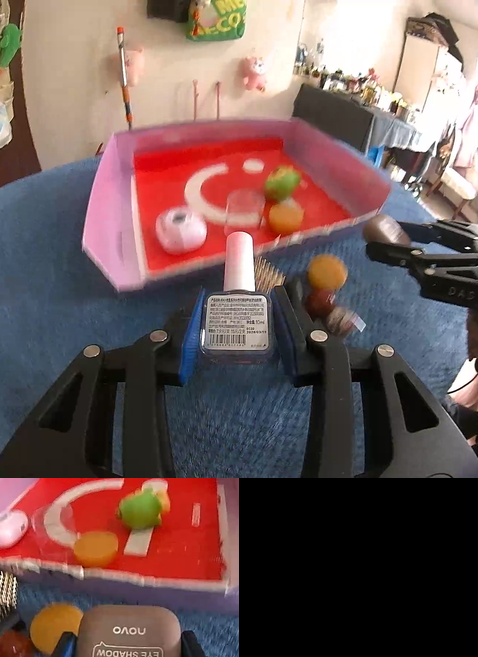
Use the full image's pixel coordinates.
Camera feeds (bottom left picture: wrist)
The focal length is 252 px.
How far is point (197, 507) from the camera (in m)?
0.25
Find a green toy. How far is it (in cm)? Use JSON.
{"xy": [140, 511], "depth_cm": 21.5}
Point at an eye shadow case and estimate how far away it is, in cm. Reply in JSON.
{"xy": [128, 654], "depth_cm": 9.1}
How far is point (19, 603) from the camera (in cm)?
18.7
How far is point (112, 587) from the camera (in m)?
0.16
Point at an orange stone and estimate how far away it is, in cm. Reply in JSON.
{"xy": [55, 625], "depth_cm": 15.2}
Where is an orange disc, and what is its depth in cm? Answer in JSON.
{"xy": [96, 548], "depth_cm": 19.9}
